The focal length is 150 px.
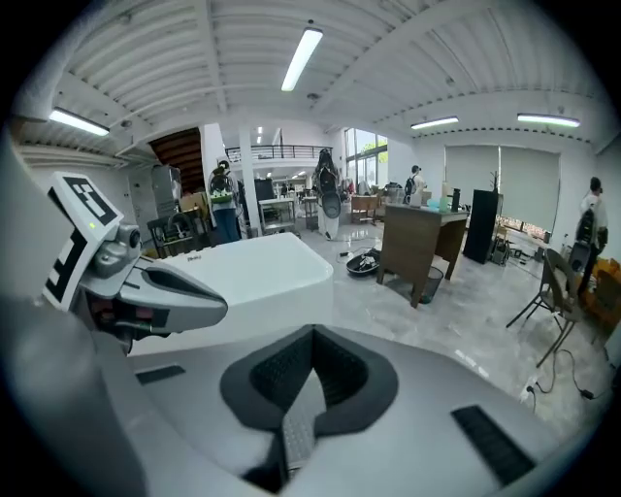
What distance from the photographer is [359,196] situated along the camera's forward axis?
3486 mm

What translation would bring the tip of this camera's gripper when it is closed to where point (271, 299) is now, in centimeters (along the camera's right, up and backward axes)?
(-12.7, -9.8, -34.0)

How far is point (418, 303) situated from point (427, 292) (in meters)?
0.12

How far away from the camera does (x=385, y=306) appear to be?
1077mm

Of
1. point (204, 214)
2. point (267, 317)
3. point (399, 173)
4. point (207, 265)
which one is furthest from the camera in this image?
point (399, 173)

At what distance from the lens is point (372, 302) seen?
1.14 metres

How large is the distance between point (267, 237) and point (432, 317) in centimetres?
139.9

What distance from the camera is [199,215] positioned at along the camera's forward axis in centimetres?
242.6

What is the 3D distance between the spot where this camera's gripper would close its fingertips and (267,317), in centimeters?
42.6

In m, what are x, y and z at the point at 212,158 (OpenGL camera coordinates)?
(-2.417, 2.265, -2.774)

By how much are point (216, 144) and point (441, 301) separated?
5.51 meters

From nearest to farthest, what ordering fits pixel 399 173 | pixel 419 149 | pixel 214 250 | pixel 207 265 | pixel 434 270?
pixel 207 265, pixel 214 250, pixel 434 270, pixel 419 149, pixel 399 173

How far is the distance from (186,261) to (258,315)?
0.72 m

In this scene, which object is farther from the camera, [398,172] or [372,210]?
[398,172]

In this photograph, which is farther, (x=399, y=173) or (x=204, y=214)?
(x=399, y=173)

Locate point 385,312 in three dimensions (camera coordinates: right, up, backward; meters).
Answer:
(0.563, -0.463, -1.021)

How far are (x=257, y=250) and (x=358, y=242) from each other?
6.647 feet

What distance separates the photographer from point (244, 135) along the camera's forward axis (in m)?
2.32

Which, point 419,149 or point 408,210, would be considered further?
point 419,149

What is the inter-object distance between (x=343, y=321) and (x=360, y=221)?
3.33 meters

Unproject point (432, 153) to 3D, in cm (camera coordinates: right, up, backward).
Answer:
(371.0, 306.7, -327.9)

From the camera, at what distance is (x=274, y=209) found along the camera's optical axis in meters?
3.34

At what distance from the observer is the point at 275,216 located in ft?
11.49

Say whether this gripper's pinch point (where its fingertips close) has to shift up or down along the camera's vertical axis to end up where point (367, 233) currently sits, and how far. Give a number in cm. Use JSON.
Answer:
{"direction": "up", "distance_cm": 45.4}

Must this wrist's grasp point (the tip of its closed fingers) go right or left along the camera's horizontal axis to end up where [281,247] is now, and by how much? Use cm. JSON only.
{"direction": "left", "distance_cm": 17.8}

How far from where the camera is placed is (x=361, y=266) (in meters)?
1.56

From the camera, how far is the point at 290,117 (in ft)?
8.36
